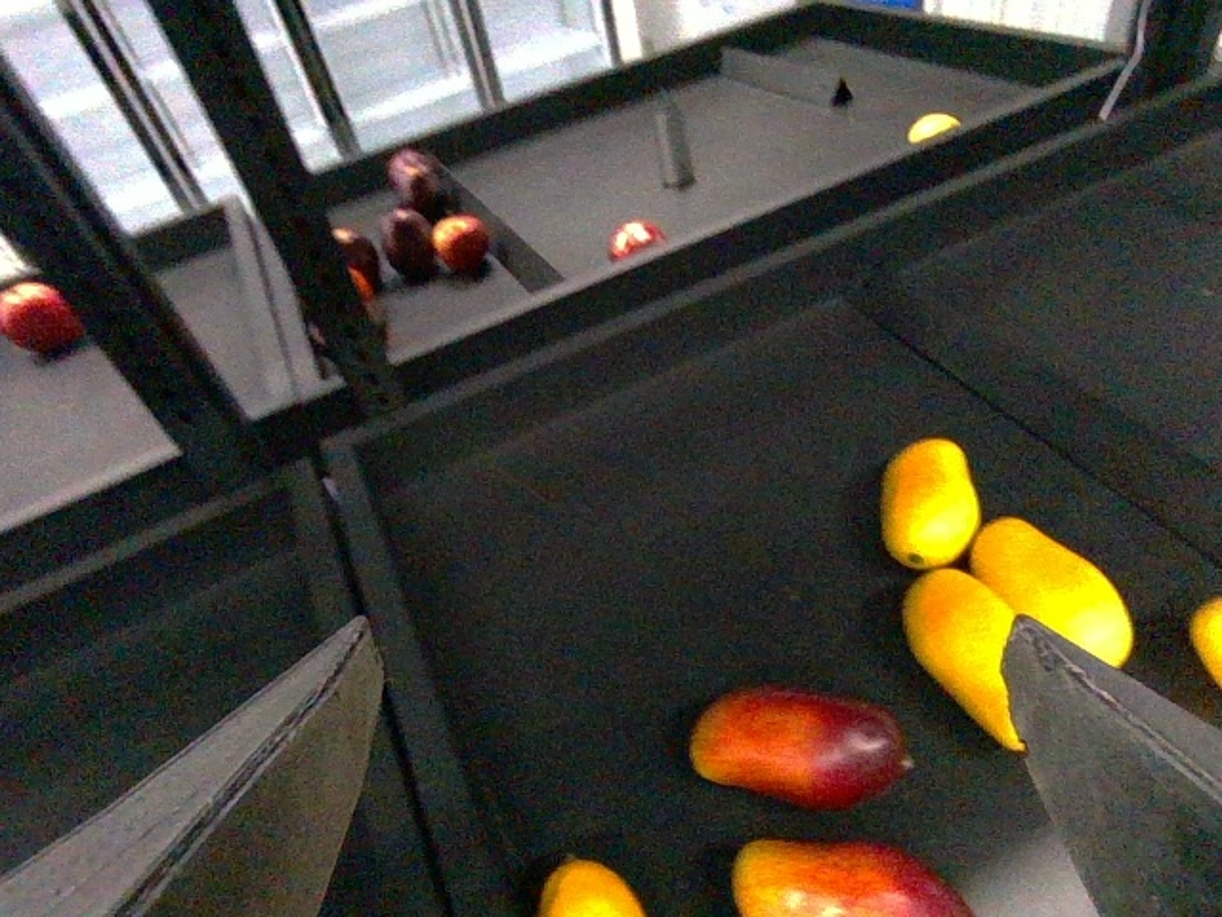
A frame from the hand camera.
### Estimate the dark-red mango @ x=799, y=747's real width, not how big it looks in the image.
Width-wise, the dark-red mango @ x=799, y=747 comes in at 62 millimetres.

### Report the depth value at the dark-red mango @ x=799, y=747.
From where the picture was taken, the dark-red mango @ x=799, y=747 is about 419 millimetres away.

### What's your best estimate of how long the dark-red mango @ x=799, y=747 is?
Physically, the dark-red mango @ x=799, y=747 is about 121 millimetres in length.

